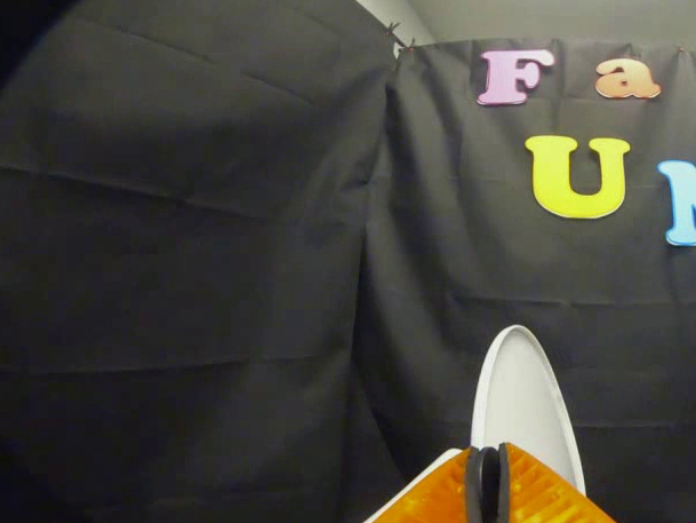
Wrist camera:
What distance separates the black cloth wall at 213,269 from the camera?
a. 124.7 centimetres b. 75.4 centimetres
b
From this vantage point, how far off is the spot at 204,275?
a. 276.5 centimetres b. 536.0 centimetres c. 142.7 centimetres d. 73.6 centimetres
d
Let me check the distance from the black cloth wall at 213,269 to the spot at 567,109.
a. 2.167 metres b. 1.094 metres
b
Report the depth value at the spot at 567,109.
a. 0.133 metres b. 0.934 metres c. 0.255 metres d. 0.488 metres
b
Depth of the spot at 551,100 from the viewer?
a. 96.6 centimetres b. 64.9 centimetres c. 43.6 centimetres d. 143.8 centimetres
a
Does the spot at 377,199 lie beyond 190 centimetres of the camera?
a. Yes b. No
b
